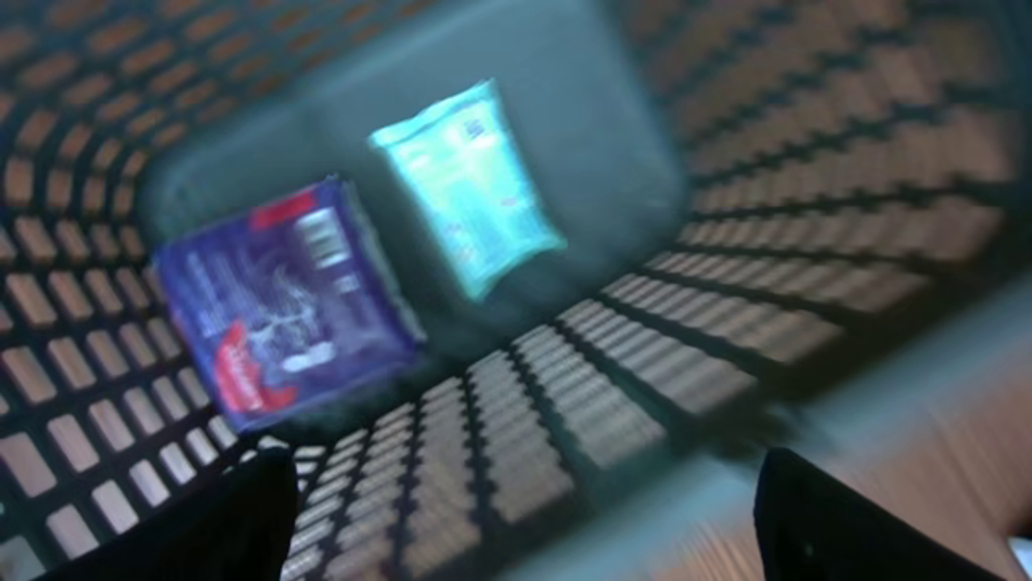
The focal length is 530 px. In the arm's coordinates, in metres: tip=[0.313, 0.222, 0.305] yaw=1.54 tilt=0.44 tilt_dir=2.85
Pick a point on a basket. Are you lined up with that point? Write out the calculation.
Basket: at (771, 142)
Where the gripper would land: (469, 324)
Gap right in the picture: about 0.163 m
Gap up in the picture: about 0.110 m
Picture right, in the arm's axes = (cos(yaw), sin(yaw)) = (cos(1.54), sin(1.54)) = (0.031, 1.000)
Picture up, in the arm's axes = (-sin(yaw), cos(yaw)) = (-1.000, 0.031)
Move = gap right * picture right + gap up * picture up = 0.163 * (0.031, 1.000) + 0.110 * (-1.000, 0.031) = (-0.105, 0.166) m
Target = tip + move = (0.313, 0.222) + (-0.105, 0.166) = (0.208, 0.388) m
Length of the move = sqrt((-0.105)^2 + 0.166^2) = 0.196 m
Lined up (within 0.02 m)? 0.196 >= 0.02, so no
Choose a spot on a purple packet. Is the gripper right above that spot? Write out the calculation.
Purple packet: at (295, 331)
Where the gripper would land: (469, 324)
Gap right in the picture: about -0.104 m
Gap up in the picture: about 0.001 m
Picture right, in the arm's axes = (cos(yaw), sin(yaw)) = (cos(1.54), sin(1.54)) = (0.031, 1.000)
Picture up, in the arm's axes = (-sin(yaw), cos(yaw)) = (-1.000, 0.031)
Move = gap right * picture right + gap up * picture up = -0.104 * (0.031, 1.000) + 0.001 * (-1.000, 0.031) = (-0.004, -0.104) m
Target = tip + move = (0.313, 0.222) + (-0.004, -0.104) = (0.309, 0.118) m
Length of the move = sqrt((-0.004)^2 + (-0.104)^2) = 0.104 m
Lined up (within 0.02 m)? 0.104 >= 0.02, so no
